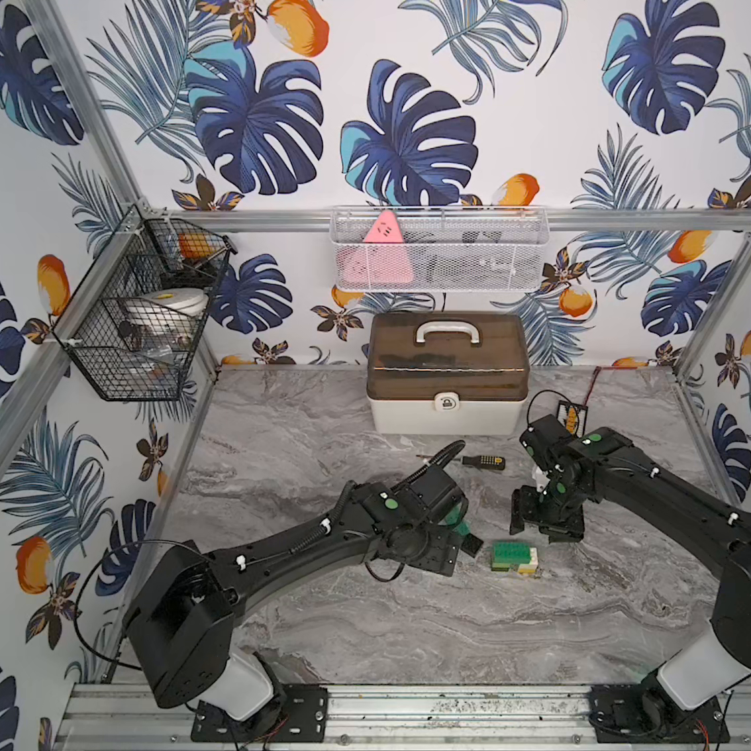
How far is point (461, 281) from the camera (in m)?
0.925
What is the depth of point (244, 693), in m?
0.598
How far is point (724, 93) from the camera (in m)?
0.797
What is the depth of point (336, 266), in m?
0.966
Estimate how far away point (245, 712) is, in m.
0.620
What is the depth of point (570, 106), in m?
0.813
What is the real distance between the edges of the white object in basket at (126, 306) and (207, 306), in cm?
12.2
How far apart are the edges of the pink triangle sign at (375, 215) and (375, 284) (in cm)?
12.2
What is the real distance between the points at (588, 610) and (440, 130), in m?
0.868
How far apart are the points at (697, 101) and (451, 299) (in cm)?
55.1
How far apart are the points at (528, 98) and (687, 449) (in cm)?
76.9
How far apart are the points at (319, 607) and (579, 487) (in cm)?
51.0
